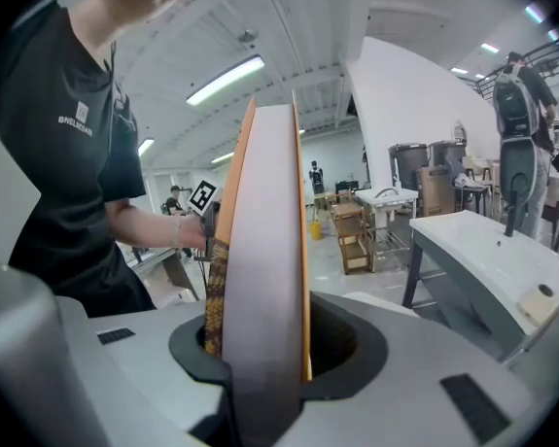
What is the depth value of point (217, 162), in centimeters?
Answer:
Relative to the camera, point (217, 162) sits at a depth of 537.3 cm.
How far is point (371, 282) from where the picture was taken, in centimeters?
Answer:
The camera sees point (371, 282) at a depth of 133.1 cm.
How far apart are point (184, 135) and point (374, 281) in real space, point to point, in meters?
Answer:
The direct distance between point (184, 135) and point (374, 281) works out to 4.723 m.
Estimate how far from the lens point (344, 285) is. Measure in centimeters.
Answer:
In this image, the depth of point (344, 285) is roughly 142.0 cm.
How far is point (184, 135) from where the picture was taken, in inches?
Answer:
Along the camera's viewing axis, point (184, 135) is 117.4 in out.
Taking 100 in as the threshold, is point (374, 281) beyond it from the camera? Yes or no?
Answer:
no
